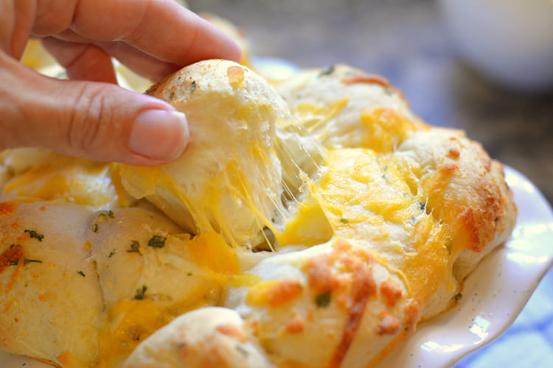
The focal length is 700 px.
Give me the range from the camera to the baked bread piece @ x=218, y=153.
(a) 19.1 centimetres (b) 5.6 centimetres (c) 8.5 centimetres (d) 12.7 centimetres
(a) 19.1 centimetres
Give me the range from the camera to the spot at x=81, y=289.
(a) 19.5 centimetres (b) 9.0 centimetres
(a) 19.5 centimetres
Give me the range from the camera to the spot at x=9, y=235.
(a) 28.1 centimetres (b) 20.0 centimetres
(b) 20.0 centimetres
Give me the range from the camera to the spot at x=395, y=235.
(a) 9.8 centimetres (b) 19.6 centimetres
(b) 19.6 centimetres
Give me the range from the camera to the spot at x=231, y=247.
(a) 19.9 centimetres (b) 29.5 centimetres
(a) 19.9 centimetres
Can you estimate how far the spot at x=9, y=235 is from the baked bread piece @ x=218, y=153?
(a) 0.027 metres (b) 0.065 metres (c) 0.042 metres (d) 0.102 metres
(b) 0.065 metres
